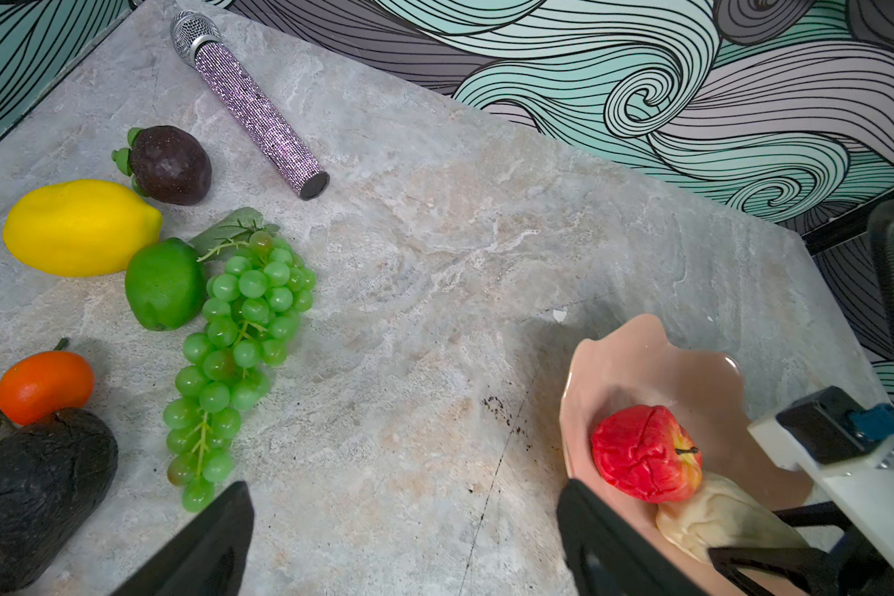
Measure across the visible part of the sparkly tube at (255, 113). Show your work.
Real size ≈ 19.0 cm
Opposite edges: (201, 46), (320, 193)
Size in pixels = √((320 - 201)² + (193 - 46)²) = 189 px
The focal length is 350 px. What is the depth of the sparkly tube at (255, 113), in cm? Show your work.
Distance from the camera = focal length · real size / size in pixels = 350 · 19.0 / 189 = 35.2 cm
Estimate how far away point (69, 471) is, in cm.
18.3
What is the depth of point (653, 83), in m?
0.506
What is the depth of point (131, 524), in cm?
21.6
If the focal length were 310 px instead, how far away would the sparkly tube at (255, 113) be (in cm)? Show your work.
Distance from the camera = focal length · real size / size in pixels = 310 · 19.0 / 189 = 31.2 cm
